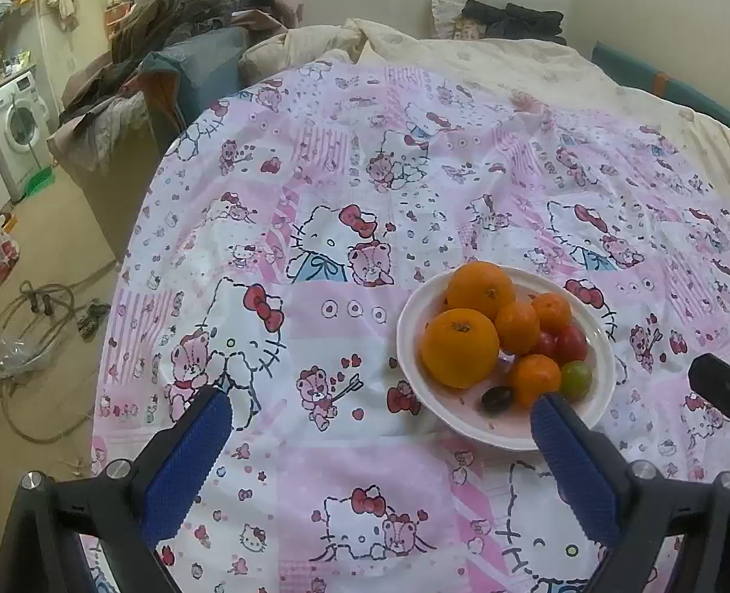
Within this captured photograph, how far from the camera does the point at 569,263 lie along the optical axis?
14.59 inches

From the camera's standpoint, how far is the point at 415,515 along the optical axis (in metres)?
0.211

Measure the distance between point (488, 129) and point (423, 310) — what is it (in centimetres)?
38.8

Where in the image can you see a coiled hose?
(24, 334)

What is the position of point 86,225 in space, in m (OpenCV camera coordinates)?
(-1.247, -0.305, 1.244)

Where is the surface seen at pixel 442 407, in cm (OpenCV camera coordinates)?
(5.6, 8.0, 24.9)

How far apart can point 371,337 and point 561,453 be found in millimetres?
227

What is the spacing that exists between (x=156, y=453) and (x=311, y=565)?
0.546 feet

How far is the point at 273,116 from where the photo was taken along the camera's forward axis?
495mm

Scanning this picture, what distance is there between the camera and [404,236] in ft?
1.267

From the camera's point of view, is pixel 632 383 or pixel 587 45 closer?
pixel 632 383

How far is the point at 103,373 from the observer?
28.4cm

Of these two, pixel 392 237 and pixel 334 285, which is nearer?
pixel 334 285

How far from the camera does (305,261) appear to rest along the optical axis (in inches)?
13.94

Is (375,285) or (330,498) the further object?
(375,285)

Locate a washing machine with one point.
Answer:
[16, 127]

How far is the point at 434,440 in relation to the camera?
250 mm

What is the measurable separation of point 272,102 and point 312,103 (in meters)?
0.099

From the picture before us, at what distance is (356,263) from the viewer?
359 mm
